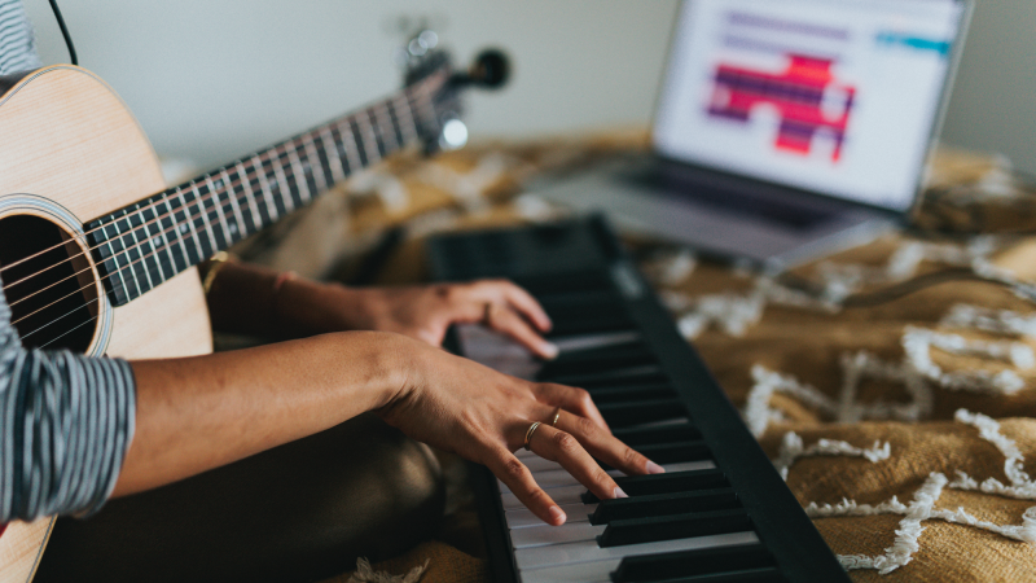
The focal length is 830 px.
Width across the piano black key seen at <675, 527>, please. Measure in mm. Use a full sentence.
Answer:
The piano black key seen at <675, 527> is roughly 13 millimeters across.
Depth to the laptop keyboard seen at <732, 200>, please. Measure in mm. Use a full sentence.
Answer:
The distance between the camera and the laptop keyboard seen at <732, 200> comes out to 984 millimeters.
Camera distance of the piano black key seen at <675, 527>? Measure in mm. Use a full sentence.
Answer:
Seen from the camera, the piano black key seen at <675, 527> lies at a depth of 447 millimeters.
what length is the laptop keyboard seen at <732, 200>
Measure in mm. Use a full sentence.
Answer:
The true length of the laptop keyboard seen at <732, 200>, not its pixel size, is 248 millimeters.
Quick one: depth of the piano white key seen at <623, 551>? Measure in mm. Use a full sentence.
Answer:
The piano white key seen at <623, 551> lies at roughly 441 millimeters from the camera.
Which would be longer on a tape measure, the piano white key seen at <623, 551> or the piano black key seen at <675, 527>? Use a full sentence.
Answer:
Size-wise, of the piano white key seen at <623, 551> and the piano black key seen at <675, 527>, the bigger one is the piano white key.
